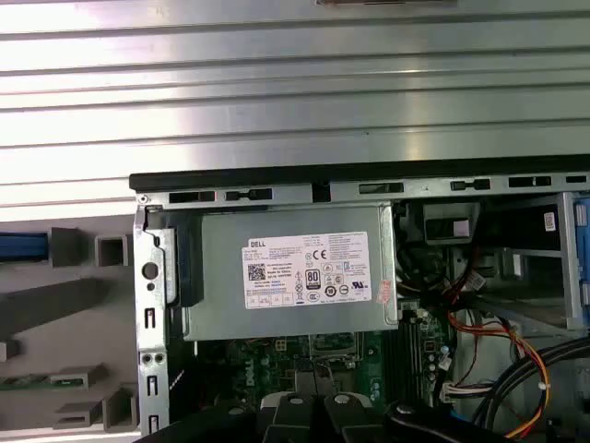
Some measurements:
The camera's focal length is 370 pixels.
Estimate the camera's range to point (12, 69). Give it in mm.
382 mm
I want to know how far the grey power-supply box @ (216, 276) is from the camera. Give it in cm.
22.1 cm
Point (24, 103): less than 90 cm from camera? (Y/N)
Y
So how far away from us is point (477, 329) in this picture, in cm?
32.7 cm
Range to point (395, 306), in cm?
22.4 cm
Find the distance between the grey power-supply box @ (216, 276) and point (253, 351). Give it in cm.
16.5 cm
